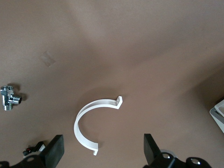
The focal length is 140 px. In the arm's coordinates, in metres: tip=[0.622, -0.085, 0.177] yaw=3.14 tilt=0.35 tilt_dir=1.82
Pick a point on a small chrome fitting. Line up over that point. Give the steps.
Small chrome fitting: at (9, 97)
Going straight down, the gripper lands at: (101, 80)
Gap right in the picture ≈ -0.214 m
Gap up in the picture ≈ -0.024 m
Picture right, in the arm's axes = (cos(yaw), sin(yaw)) = (cos(3.14), sin(3.14)) = (-1.000, 0.002)
Picture up, in the arm's axes = (-sin(yaw), cos(yaw)) = (-0.002, -1.000)
Move = gap right × picture right + gap up × picture up = -0.214 × (-1.000, 0.002) + (-0.024) × (-0.002, -1.000) = (0.214, 0.024) m
New position = tip + move = (0.622, -0.085) + (0.214, 0.024) = (0.836, -0.061) m
Length of the move = √(0.214² + 0.024²) = 0.215 m
Lined up to begin with (within 0.02 m)? 0.215 ≥ 0.02, so no
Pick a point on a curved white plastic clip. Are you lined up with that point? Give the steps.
Curved white plastic clip: at (77, 128)
Going straight down, the gripper lands at: (101, 80)
Gap right in the picture ≈ -0.075 m
Gap up in the picture ≈ -0.134 m
Picture right, in the arm's axes = (cos(yaw), sin(yaw)) = (cos(3.14), sin(3.14)) = (-1.000, 0.002)
Picture up, in the arm's axes = (-sin(yaw), cos(yaw)) = (-0.002, -1.000)
Move = gap right × picture right + gap up × picture up = -0.075 × (-1.000, 0.002) + (-0.134) × (-0.002, -1.000) = (0.075, 0.134) m
New position = tip + move = (0.622, -0.085) + (0.075, 0.134) = (0.697, 0.049) m
Length of the move = √(0.075² + 0.134²) = 0.154 m
Lined up (within 0.02 m)? 0.154 ≥ 0.02, so no
